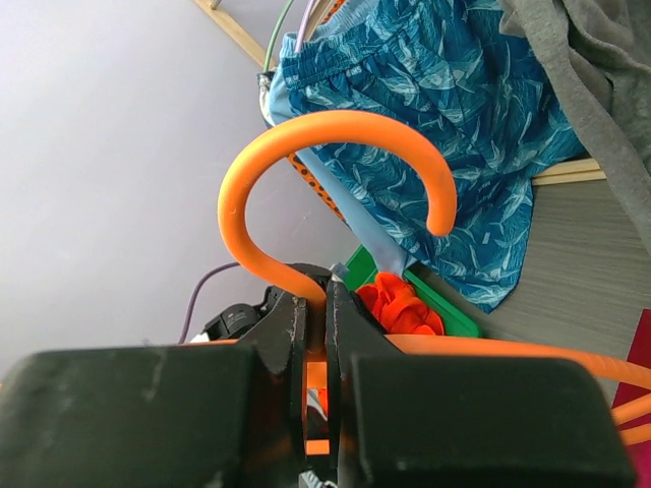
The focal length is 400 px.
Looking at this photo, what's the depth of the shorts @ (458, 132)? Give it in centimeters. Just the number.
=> 57.5
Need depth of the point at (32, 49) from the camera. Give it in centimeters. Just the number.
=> 61.5
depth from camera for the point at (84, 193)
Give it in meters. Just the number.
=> 0.686
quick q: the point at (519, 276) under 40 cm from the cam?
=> no
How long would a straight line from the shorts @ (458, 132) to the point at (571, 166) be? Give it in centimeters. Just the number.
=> 20.4
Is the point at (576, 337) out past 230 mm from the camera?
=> yes
